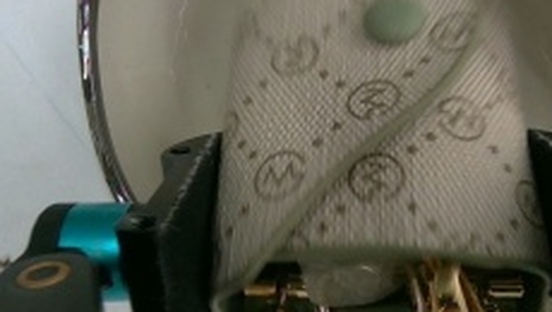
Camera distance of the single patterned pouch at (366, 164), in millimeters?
87 mm

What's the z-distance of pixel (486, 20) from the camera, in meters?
0.094 m

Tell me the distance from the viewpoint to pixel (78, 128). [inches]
7.0 in

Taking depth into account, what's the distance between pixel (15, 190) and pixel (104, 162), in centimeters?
8.9 cm

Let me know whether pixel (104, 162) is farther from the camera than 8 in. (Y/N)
N

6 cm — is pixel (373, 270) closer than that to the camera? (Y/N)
N

